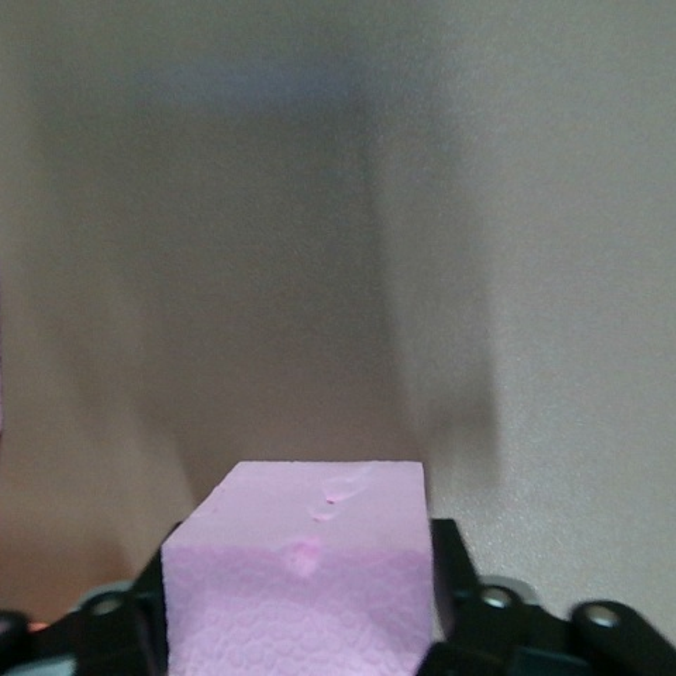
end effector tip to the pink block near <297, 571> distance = 52 millimeters
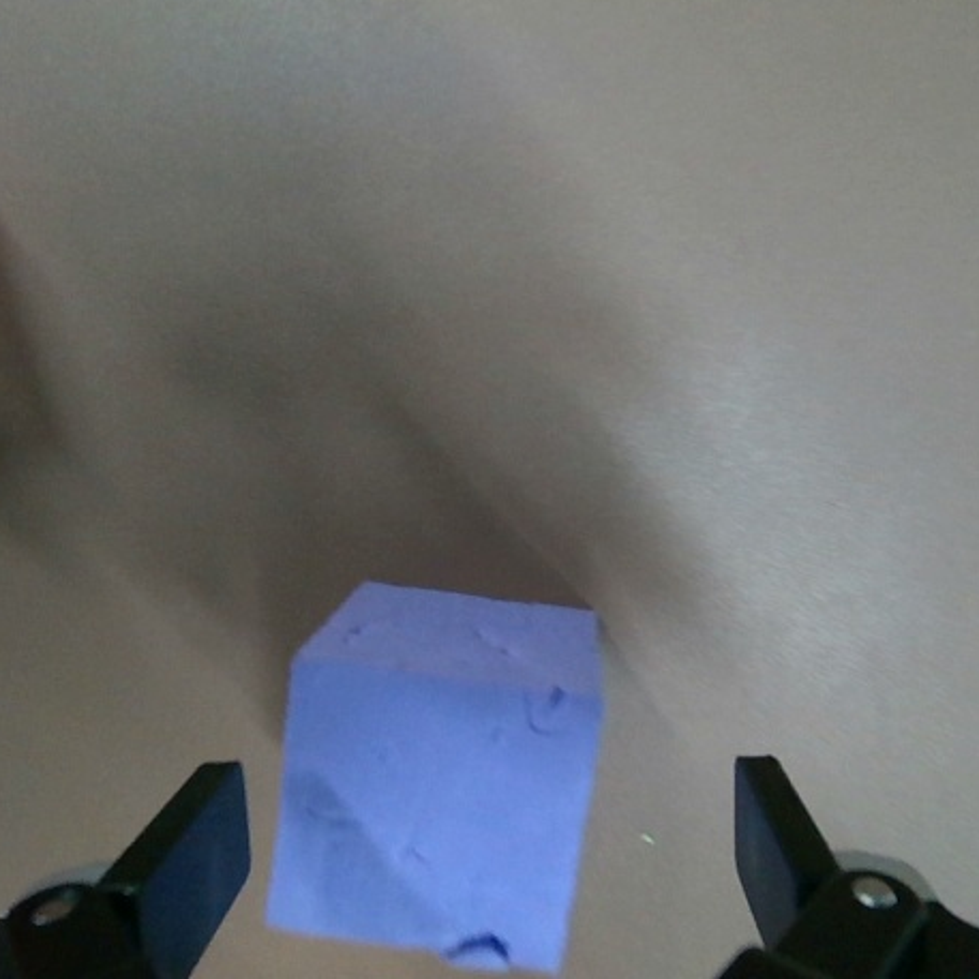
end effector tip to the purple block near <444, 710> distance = 17 millimeters
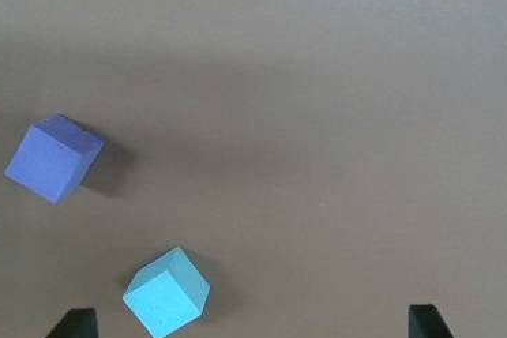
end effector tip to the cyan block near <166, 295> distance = 410 millimeters
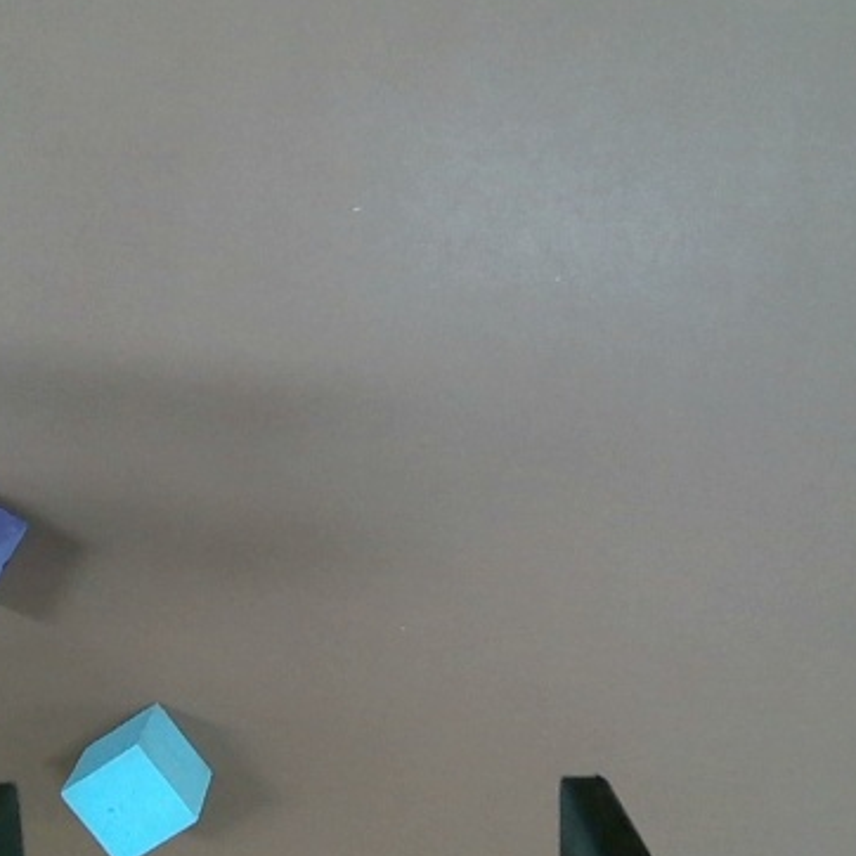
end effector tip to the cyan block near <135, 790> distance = 421 millimeters
